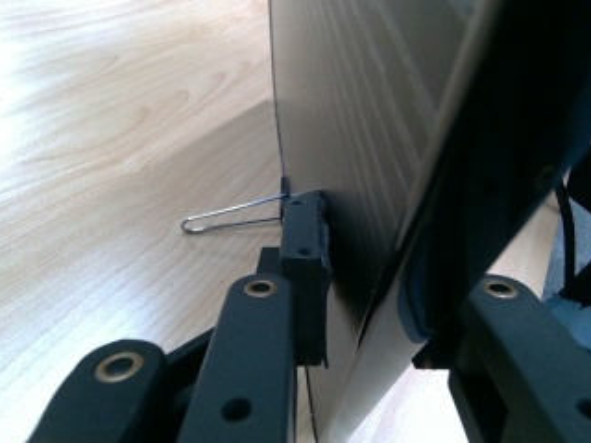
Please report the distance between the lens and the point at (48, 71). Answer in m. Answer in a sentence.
The distance between the lens and the point at (48, 71) is 0.315 m.
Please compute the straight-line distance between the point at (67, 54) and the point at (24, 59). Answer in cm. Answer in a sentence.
Going straight from the point at (67, 54) to the point at (24, 59) covers 3.0 cm.
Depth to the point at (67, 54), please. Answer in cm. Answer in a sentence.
The point at (67, 54) appears at a camera distance of 33.2 cm.
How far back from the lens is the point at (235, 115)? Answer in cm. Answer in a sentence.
Looking through the camera, the point at (235, 115) is about 35.1 cm away.
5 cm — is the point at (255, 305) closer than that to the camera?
no
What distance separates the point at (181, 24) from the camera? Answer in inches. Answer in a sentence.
In this image, the depth of the point at (181, 24) is roughly 16.0 in.
